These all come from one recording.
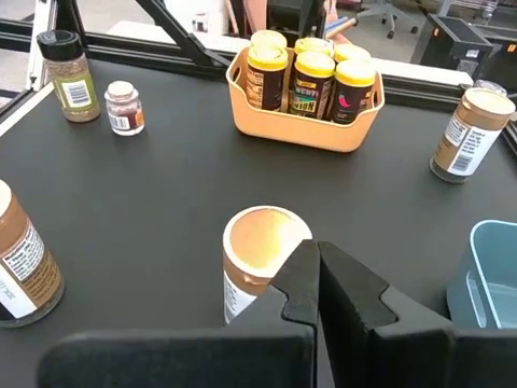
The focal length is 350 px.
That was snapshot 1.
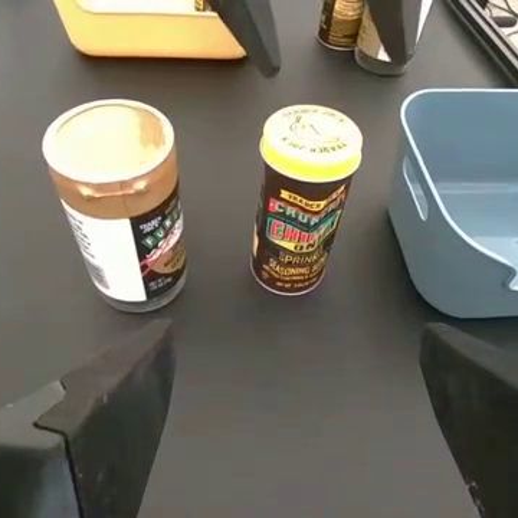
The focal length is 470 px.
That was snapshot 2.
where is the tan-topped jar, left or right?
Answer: left
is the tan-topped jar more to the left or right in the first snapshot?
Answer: right
